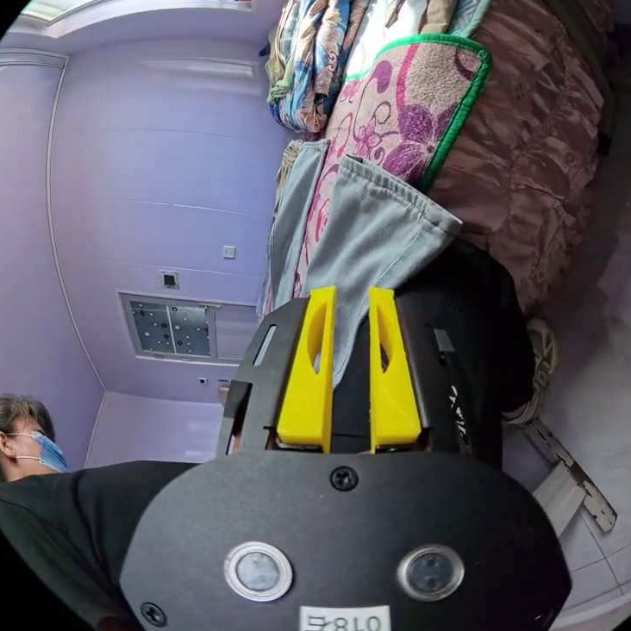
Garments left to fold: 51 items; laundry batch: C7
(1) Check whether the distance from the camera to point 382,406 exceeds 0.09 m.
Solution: No
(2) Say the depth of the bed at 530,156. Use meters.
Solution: 0.215
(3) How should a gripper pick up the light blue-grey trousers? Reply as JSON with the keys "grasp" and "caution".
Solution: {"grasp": "pinch a fold or edge of the fabric between the fingers", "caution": "lift slowly so the bedding underneath is not dragged along"}
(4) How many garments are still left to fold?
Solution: There are 51 items left to fold.
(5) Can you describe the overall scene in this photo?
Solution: A gripper with yellow fingers is held near clothes laid out on a bed in a room with pale purple walls. The view is turned sideways, with a masked person at the lower left and a tiled floor on the right.
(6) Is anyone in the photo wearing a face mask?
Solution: Yes, someone is.
